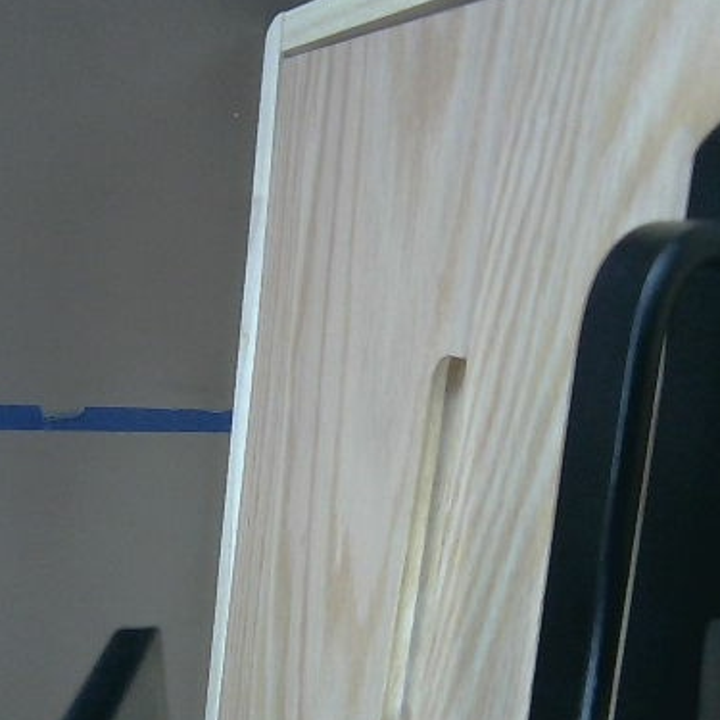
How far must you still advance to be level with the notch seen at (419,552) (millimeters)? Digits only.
88
